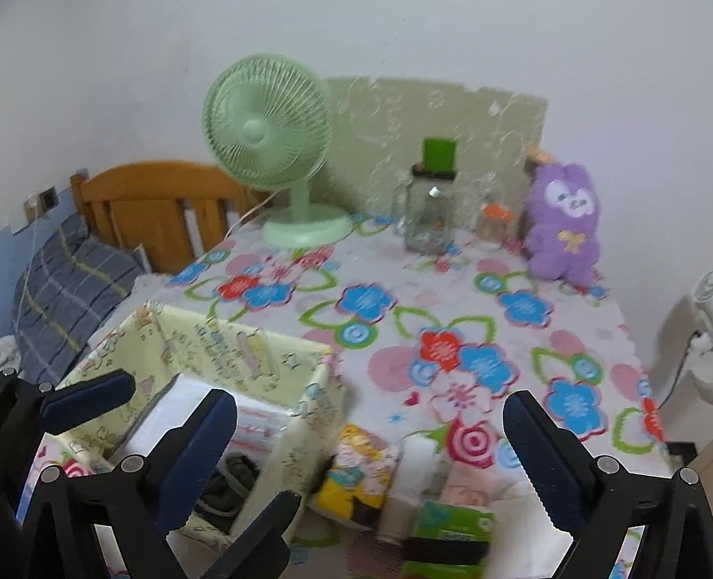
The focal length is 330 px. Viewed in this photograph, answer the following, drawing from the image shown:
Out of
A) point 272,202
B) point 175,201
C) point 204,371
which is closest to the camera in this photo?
point 204,371

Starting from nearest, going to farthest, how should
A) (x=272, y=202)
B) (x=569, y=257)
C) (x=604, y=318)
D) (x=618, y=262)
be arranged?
1. (x=604, y=318)
2. (x=569, y=257)
3. (x=618, y=262)
4. (x=272, y=202)

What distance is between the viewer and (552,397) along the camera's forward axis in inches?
11.43

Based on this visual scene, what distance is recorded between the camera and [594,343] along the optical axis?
354mm

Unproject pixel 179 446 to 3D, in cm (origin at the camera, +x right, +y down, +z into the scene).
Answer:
(-4.9, 4.2, 7.5)

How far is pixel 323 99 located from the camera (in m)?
0.399

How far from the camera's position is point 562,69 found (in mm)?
404

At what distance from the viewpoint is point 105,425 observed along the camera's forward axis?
0.701 feet

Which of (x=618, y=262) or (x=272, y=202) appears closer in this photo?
(x=618, y=262)

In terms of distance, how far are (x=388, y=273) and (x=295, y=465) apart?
35.4 centimetres

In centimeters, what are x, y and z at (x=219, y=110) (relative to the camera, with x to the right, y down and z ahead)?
(-20.6, -26.8, 41.8)

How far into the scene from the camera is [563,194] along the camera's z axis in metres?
0.454

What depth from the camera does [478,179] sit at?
0.575 m

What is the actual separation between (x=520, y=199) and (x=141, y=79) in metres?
1.005

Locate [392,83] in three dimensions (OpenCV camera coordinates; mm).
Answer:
(63, -381, 528)

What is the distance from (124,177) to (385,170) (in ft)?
2.630

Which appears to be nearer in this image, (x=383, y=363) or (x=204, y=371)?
(x=204, y=371)

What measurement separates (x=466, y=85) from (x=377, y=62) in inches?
6.59

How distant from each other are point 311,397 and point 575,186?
535 millimetres

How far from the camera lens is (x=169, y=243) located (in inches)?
35.15

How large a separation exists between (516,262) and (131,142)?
1062 mm

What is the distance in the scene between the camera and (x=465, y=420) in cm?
28.0
